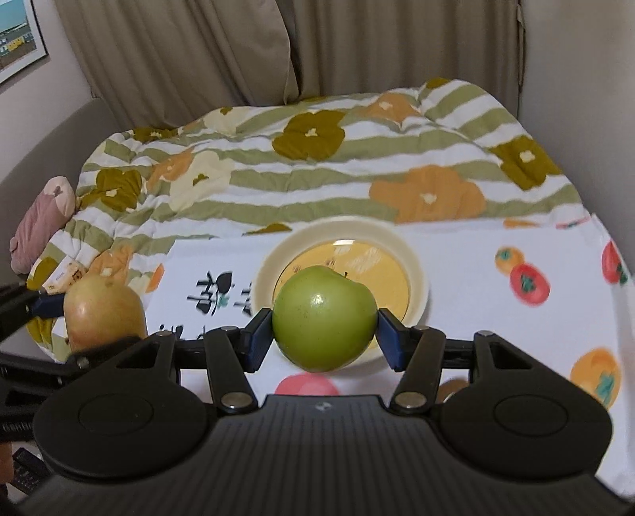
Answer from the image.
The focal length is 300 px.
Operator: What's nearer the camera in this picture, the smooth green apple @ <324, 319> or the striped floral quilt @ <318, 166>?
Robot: smooth green apple
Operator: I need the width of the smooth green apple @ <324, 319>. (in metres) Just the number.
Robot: 0.048
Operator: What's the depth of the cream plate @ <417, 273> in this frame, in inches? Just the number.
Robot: 12.8
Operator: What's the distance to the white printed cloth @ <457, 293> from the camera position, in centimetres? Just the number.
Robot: 32.5
